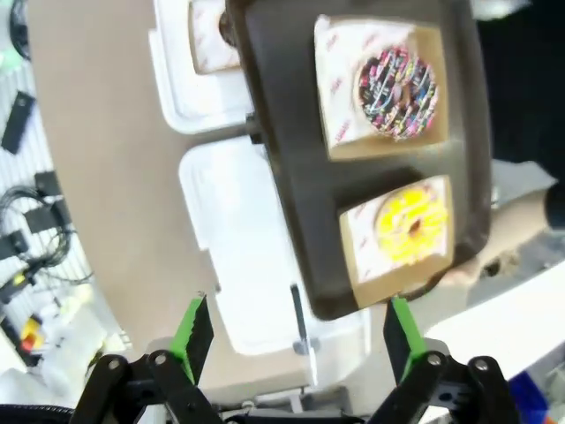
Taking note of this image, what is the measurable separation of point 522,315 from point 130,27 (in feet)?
4.640

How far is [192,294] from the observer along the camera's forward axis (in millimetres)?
619

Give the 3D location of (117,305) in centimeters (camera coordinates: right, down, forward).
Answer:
(-35.3, 18.2, 60.4)

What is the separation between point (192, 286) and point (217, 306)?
0.231ft

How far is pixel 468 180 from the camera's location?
39.1cm

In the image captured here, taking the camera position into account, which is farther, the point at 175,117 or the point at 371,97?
the point at 175,117

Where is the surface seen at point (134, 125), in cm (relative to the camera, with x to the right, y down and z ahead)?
(-25.2, -15.9, 48.6)

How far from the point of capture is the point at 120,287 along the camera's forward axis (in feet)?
1.936

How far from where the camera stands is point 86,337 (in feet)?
2.189

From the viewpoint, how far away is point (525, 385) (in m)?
2.111

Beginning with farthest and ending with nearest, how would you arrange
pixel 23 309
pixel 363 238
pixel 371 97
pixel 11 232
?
pixel 23 309 > pixel 11 232 > pixel 363 238 > pixel 371 97

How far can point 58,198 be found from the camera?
0.628 metres

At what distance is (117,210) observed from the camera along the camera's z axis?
0.534m

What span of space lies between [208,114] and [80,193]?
28.3cm

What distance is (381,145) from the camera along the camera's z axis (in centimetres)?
31.7

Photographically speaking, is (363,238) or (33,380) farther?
(33,380)

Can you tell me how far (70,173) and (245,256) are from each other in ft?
1.217

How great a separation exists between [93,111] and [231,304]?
1.481ft

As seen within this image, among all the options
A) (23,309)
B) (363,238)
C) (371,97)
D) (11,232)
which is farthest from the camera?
(23,309)

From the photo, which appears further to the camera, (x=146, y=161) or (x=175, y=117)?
(x=146, y=161)

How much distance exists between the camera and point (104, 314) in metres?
0.764

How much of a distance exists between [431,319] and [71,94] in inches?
39.73

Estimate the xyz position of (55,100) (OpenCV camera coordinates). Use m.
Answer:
(-0.407, -0.213, 0.440)
